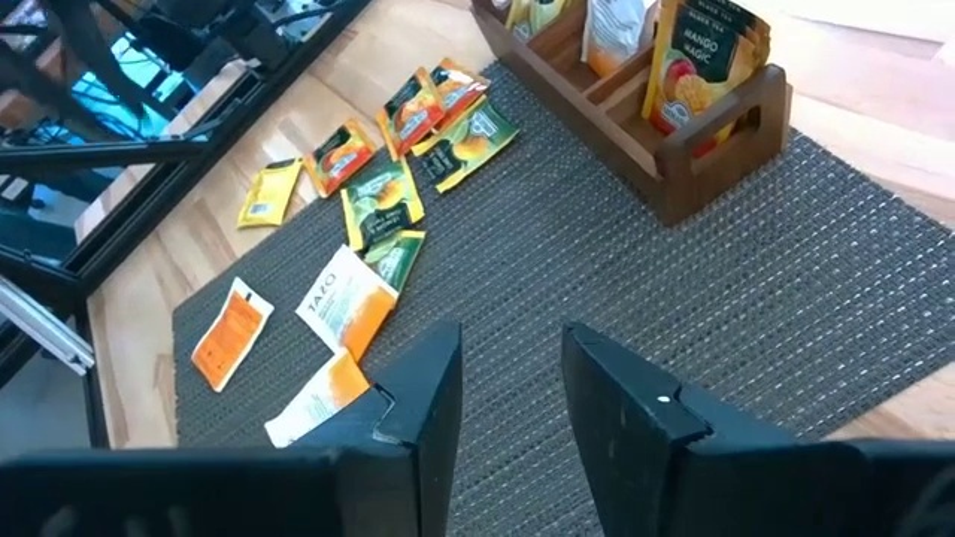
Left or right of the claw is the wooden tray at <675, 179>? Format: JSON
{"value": "right"}
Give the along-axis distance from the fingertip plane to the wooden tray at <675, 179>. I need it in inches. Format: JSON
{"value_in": 6.1}
